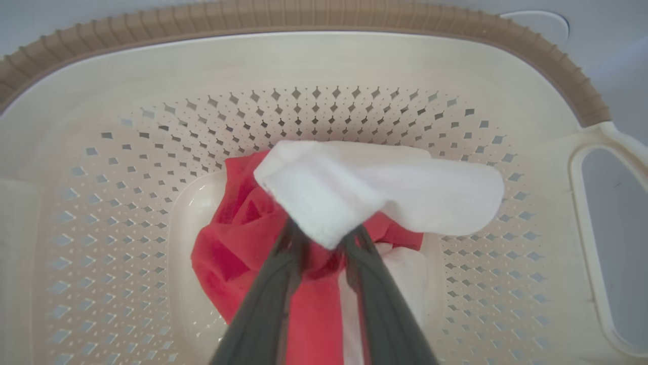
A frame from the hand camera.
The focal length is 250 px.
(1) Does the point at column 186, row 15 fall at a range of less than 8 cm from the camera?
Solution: no
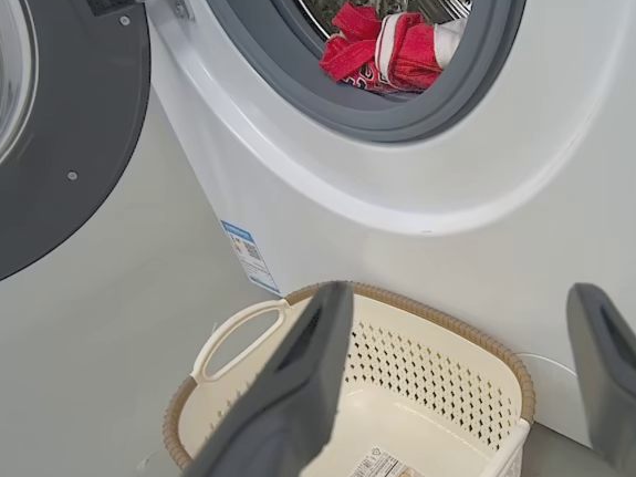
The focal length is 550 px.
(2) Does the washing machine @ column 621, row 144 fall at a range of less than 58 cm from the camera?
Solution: yes
